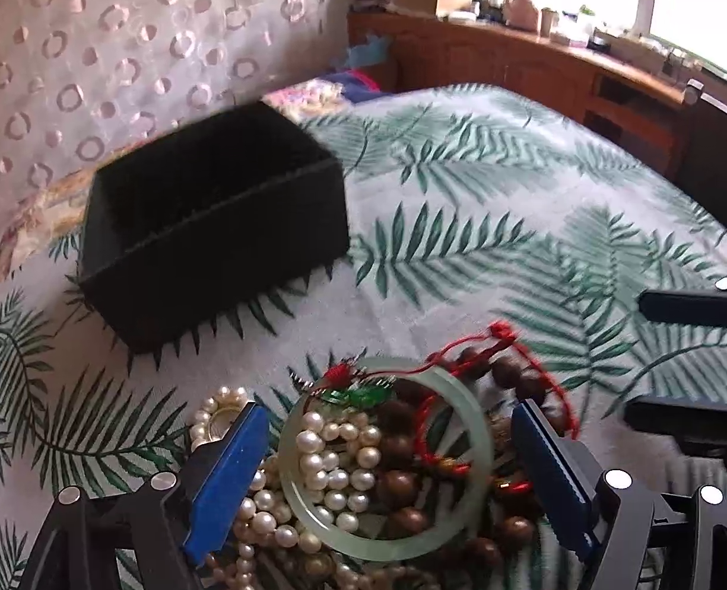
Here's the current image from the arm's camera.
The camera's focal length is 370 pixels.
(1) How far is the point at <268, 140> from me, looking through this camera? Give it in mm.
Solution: 230 mm.
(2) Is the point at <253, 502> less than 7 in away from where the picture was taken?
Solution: Yes.
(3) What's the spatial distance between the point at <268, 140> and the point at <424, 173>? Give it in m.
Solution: 0.111 m.
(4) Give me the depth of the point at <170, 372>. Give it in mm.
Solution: 155 mm.
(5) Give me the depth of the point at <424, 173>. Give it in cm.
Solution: 24.7 cm.
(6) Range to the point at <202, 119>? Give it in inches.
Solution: 8.3 in.
